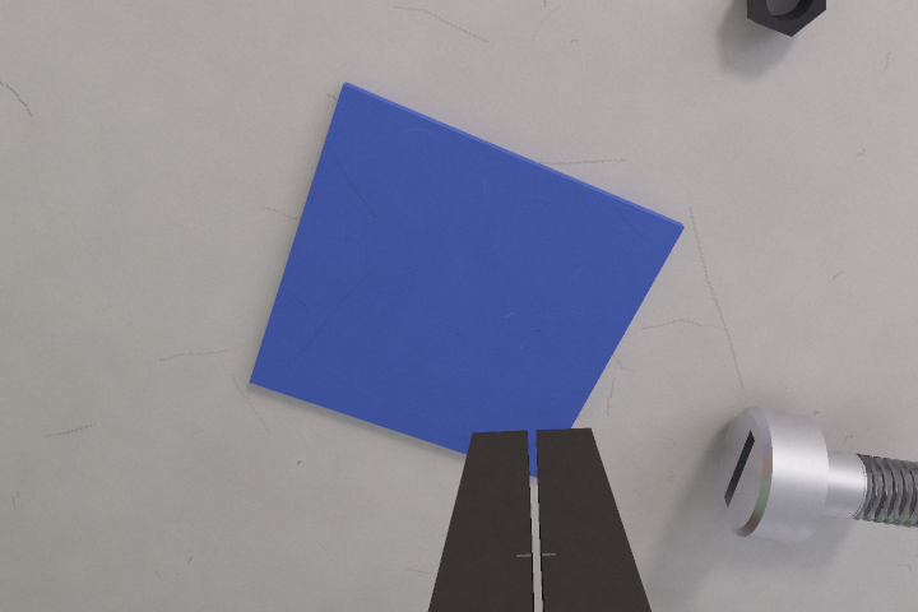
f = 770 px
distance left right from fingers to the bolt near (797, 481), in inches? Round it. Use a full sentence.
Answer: Measured sideways from the fingers, the position of the bolt near (797, 481) is 2 in right.
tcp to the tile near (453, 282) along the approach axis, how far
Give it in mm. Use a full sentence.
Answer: Only counting the approach direction, the tile near (453, 282) is forward of the fingertip plane by 89 mm.
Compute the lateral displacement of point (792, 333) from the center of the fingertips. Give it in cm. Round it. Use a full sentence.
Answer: The TCP must translate sideways to align with point (792, 333), by 6 cm right.
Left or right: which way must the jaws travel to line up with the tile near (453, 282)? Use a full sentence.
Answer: The side of the gripper that the tile near (453, 282) is on is the left.
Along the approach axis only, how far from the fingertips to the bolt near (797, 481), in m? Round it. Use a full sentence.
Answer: The remaining forward travel before the fingers are even with the bolt near (797, 481) is 0.06 m.
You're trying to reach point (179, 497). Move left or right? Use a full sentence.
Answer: In the photo, point (179, 497) is found to the left of the gripper.
